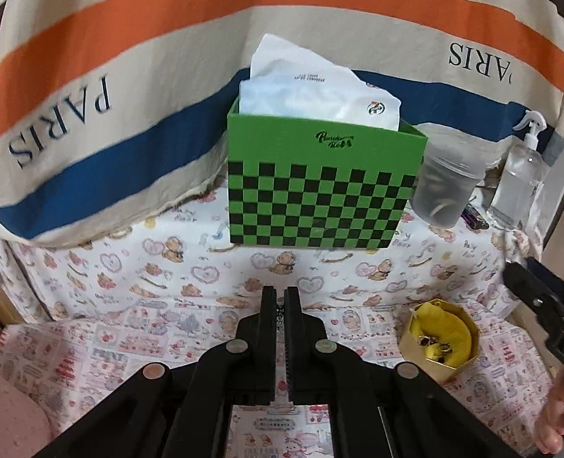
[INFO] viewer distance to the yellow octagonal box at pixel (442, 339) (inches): 12.3
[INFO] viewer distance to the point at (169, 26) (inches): 6.0
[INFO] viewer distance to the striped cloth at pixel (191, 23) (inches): 6.4
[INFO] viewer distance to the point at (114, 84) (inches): 6.7
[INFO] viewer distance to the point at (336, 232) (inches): 10.3
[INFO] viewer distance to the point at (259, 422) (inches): 9.1
